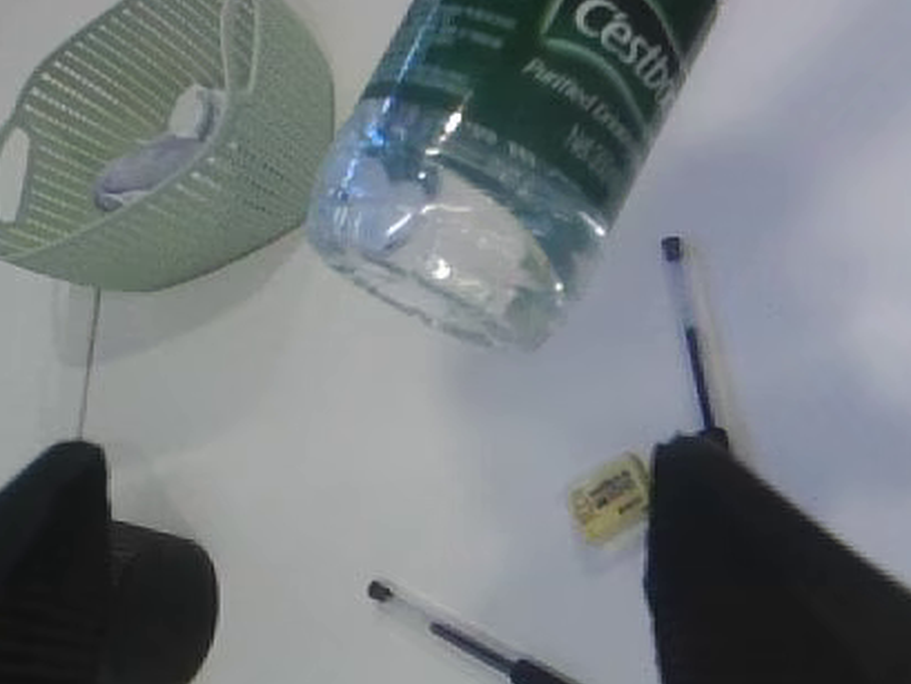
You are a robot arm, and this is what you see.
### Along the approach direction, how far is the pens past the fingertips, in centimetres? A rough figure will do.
22 centimeters

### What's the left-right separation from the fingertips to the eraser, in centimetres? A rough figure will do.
9 centimeters right

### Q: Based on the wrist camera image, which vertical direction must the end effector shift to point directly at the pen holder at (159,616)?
Down

